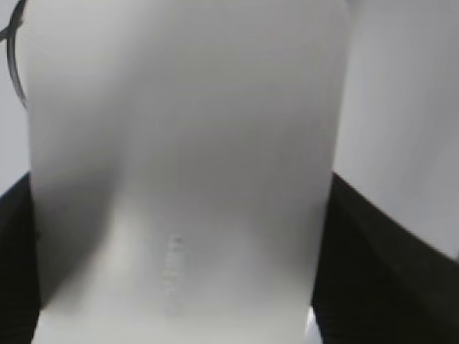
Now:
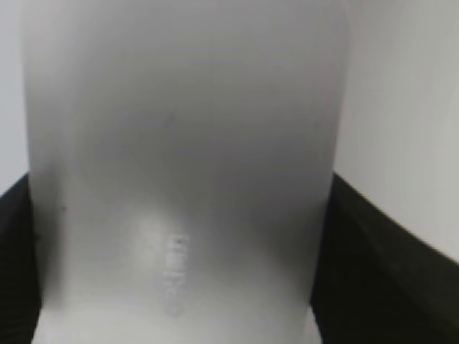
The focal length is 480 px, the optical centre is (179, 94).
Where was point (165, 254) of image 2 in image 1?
moved
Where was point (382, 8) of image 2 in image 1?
out of view
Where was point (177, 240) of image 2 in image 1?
moved
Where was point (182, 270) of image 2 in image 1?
moved
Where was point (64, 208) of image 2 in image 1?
moved
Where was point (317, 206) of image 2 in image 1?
on the gripper
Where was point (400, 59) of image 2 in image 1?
out of view
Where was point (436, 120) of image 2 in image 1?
out of view
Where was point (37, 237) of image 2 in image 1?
on the gripper
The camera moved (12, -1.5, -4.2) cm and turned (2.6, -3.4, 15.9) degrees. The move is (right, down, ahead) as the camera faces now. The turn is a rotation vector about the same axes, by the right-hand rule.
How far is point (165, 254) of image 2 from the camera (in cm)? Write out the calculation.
In image 1: it moved, so can't triangulate
Depth by eye ≈ 10.8 cm
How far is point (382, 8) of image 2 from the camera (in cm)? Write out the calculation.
In image 1: out of view, so can't triangulate
Depth by eye ≈ 21.7 cm
